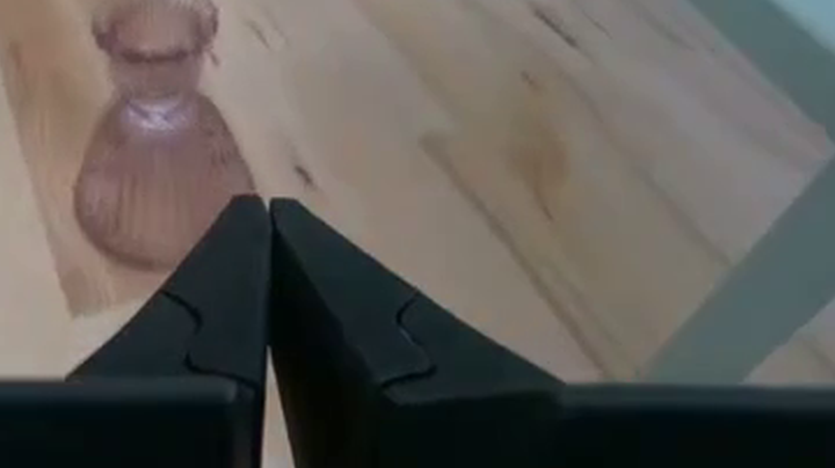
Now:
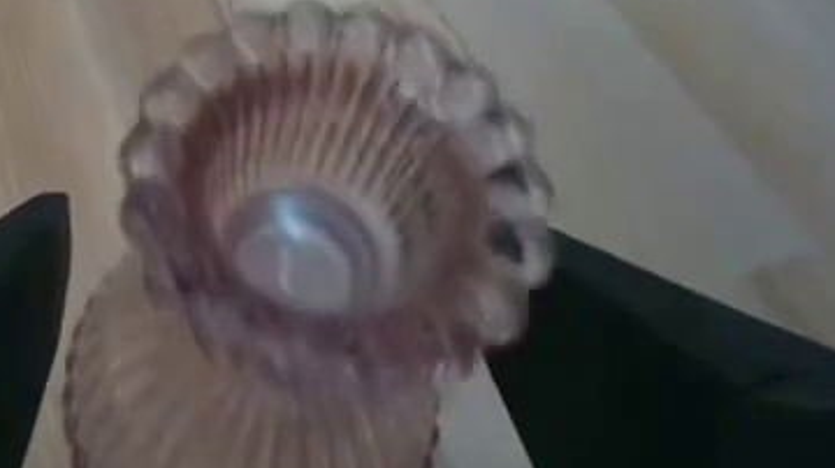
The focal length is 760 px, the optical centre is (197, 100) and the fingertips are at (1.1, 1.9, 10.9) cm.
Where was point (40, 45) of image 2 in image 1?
[67, 50]
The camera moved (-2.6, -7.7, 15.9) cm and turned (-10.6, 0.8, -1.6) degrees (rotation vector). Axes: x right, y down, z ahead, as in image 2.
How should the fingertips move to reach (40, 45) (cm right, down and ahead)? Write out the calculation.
Same point in image 1: (67, 50)
Lens distortion: small
Corrected for the turn = (67, 50) rotated by (10.6, -0.8, 1.6) degrees = (55, -99)
Shift in y = -99 - 45 = -144 px
Pixels from centre = -99 - 100 = -199 px
Depth = (focal length · move down - pixels from centre · move ahead) / shift = (760 · (-7.7) - (-199) · 15.9) / (-144) = (-5852 - (-3164.1)) / (-144) = -2687.9 / (-144) = 18.7 cm
Right of the camera = (x - centre x) · depth / focal length = (40 - 197) · 18.7 / 760 = -3.9 cm
Down from the camera = (y - centre y) · depth / focal length = (45 - 100) · 18.7 / 760 = -1.4 cm
From the fingertips = (right, down, depth) - fingertips = (-3.9, -1.4, 18.7) - (1.1, 1.9, 10.9) = (-5.0, -3.3, 7.8) cm
Would closing now pinch that exact spot? no
